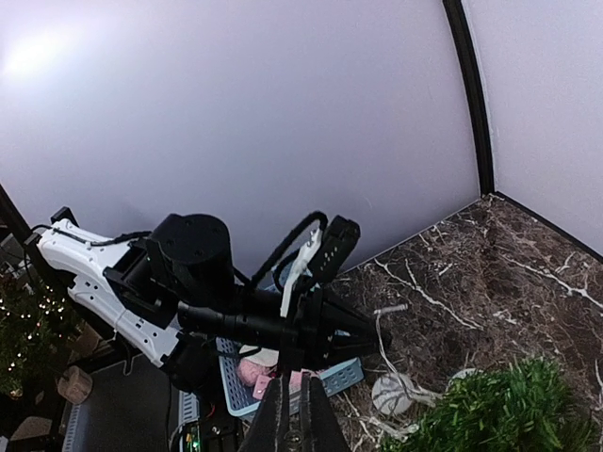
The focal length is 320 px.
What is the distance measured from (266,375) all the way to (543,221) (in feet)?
2.11

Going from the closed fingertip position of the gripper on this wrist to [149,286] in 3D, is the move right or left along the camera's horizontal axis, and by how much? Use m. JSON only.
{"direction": "left", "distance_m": 0.140}

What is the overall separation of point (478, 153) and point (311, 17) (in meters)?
0.51

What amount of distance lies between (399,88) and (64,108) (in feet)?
2.12

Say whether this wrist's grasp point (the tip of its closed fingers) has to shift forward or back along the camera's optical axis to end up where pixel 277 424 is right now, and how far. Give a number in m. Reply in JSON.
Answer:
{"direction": "back", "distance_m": 0.026}

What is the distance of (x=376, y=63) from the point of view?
0.56 meters

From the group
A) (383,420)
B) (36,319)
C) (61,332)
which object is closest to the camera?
(383,420)

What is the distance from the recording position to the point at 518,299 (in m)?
0.45

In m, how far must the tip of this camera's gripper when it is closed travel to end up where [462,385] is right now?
0.15

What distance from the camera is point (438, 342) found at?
0.46 metres

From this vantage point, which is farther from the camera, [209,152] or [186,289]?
[209,152]

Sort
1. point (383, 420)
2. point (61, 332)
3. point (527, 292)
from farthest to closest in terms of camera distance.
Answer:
point (61, 332)
point (527, 292)
point (383, 420)

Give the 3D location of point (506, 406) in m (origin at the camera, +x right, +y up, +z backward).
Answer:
(0.111, -0.093, -0.124)

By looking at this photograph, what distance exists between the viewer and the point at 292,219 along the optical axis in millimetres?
663

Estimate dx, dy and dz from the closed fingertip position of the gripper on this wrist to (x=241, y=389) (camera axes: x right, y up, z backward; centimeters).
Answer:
(-8.6, -22.1, -39.8)

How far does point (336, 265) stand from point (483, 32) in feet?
1.98

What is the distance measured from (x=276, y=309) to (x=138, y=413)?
52.0 cm

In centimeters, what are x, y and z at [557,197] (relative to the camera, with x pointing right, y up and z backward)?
(54.5, 6.1, -50.9)

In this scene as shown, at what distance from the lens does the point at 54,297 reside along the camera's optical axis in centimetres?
66.3

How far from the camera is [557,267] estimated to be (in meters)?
0.45

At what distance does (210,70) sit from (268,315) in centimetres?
43.0

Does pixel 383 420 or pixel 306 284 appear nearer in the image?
pixel 306 284

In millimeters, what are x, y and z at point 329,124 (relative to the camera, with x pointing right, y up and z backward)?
(69, 194, -591)

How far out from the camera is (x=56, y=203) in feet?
1.72

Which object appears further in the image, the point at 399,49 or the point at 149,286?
the point at 399,49

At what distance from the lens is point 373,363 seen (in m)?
0.48

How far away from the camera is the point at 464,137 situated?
672mm
